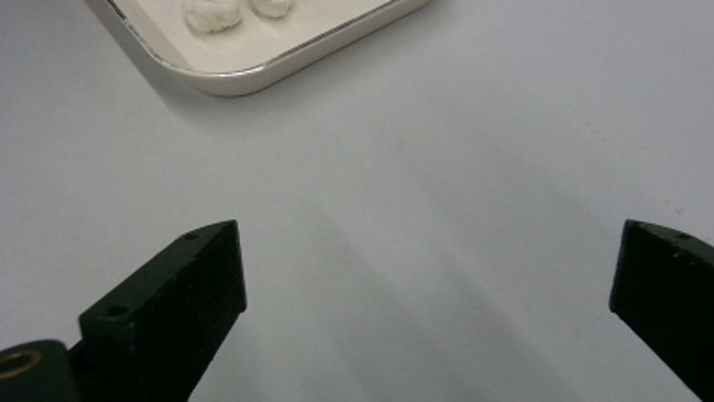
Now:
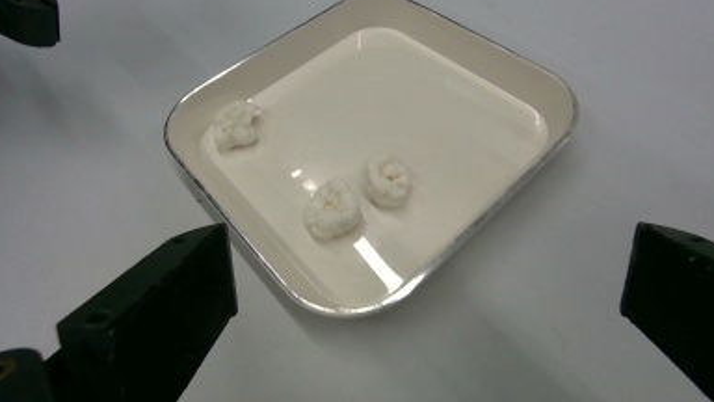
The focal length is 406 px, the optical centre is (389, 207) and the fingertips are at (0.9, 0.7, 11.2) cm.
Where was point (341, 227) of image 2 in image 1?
[217, 20]
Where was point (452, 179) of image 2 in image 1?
[335, 6]
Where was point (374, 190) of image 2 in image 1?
out of view
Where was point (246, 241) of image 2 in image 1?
[113, 3]
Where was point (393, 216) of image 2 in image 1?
[272, 26]
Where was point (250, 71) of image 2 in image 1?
out of view
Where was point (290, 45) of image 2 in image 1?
out of view
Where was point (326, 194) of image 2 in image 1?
out of view
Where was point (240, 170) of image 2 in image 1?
out of view
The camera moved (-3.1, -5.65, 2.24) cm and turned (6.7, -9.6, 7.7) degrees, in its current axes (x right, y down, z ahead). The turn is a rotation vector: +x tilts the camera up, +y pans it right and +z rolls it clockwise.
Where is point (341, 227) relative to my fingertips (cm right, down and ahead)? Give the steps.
Match in image 1: (217, 20)
Lens distortion: small
Corrected for the turn = (217, 20) rotated by (-6.7, 9.6, -7.7) degrees = (280, 101)
Shift in y = 101 - 227 = -126 px
Pixels from centre = 101 - 207 = -106 px
Depth = (focal length * move down - pixels from centre * move ahead) / shift = (406 * (-5.65) - (-106) * 2.24) / (-126) = (-2293.9 - (-237.44)) / (-126) = -2056.46 / (-126) = 16.3 cm
Right of the camera = (x - centre x) * depth / focal length = (341 - 389) * 16.3 / 406 = -1.9 cm
Down from the camera = (y - centre y) * depth / focal length = (227 - 207) * 16.3 / 406 = 0.8 cm
From the fingertips = (right, down, depth) - fingertips = (-1.9, 0.8, 16.3) - (0.9, 0.7, 11.2) = (-2.8, 0.1, 5.1) cm
Between the fingers? no
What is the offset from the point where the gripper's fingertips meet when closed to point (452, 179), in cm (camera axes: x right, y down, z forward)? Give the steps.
Match in image 1: (335, 6)
Lens distortion: small
Corrected for the turn = (335, 6) rotated by (-6.7, 9.6, -7.7) degrees = (382, 68)
Shift in y = 68 - 179 = -111 px
Pixels from centre = 68 - 207 = -139 px
Depth = (focal length * move down - pixels from centre * move ahead) / shift = (406 * (-5.65) - (-139) * 2.24) / (-111) = (-2293.9 - (-311.36)) / (-111) = -1982.54 / (-111) = 17.9 cm
Right of the camera = (x - centre x) * depth / focal length = (452 - 389) * 17.9 / 406 = 2.8 cm
Down from the camera = (y - centre y) * depth / focal length = (179 - 207) * 17.9 / 406 = -1.2 cm
From the fingertips = (right, down, depth) - fingertips = (2.8, -1.2, 17.9) - (0.9, 0.7, 11.2) = (1.9, -1.9, 6.7) cm
Between the fingers? no
